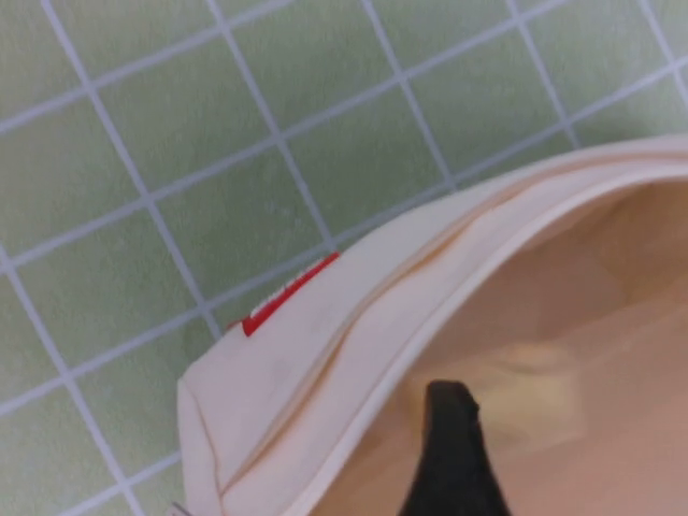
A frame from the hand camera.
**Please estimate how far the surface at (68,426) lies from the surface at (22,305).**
Approximately 4.3 cm

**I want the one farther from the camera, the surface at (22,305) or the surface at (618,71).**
The surface at (618,71)

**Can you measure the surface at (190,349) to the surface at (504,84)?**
Approximately 15.0 cm

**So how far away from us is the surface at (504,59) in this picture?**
Approximately 24.4 cm

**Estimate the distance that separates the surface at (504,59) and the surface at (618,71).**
Approximately 4.6 cm

